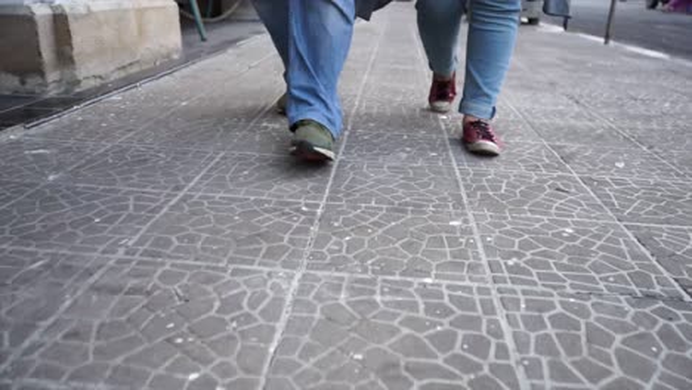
<question>Range to the shoe sole at [311, 152]?
1) 2.19 m 2) 1.00 m</question>
<answer>1) 2.19 m</answer>
<question>Please tell me the depth of point [305, 130] as seen from the camera.
1) 6.07 m 2) 1.32 m 3) 3.65 m 4) 2.19 m</question>
<answer>4) 2.19 m</answer>
<question>need distance point [55, 248] to the shoe sole at [311, 152]
1) 0.32 m 2) 0.69 m</question>
<answer>2) 0.69 m</answer>
